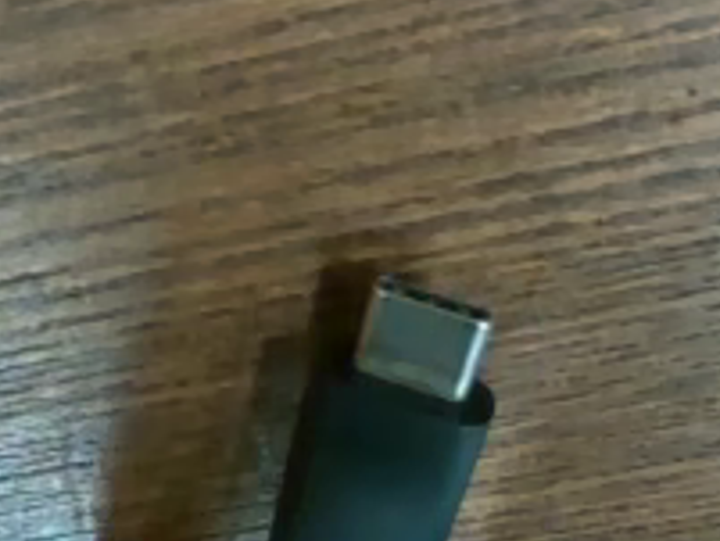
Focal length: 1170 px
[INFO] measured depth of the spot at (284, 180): 7.5 cm
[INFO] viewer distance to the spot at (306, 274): 7.8 cm
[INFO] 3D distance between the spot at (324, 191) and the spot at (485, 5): 1.6 cm
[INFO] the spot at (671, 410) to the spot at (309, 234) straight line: 2.9 cm
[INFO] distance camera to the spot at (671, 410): 8.4 cm
